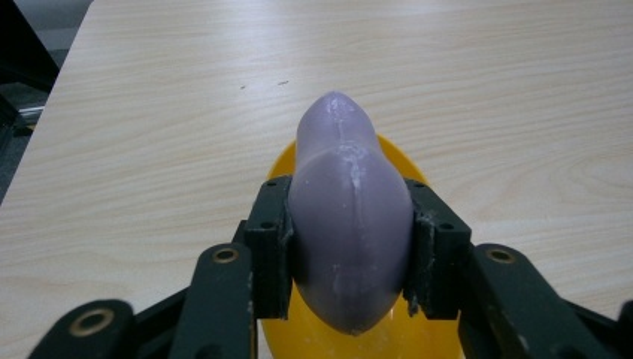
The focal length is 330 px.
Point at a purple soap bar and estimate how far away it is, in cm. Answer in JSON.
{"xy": [350, 205], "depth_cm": 7.1}
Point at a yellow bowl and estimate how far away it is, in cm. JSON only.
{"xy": [405, 337], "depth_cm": 14.9}
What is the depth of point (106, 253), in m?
0.178
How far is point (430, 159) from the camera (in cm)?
22.5
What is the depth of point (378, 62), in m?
0.292
